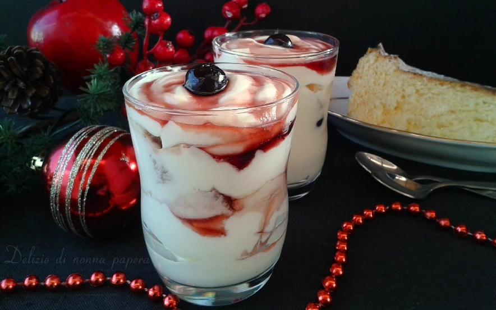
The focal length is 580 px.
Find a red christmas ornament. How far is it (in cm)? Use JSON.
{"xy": [92, 182], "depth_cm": 29.0}
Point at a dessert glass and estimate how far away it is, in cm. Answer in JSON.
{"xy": [212, 178], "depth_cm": 23.3}
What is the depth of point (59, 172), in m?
0.293
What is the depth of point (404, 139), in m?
0.360
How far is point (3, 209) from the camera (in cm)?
32.7
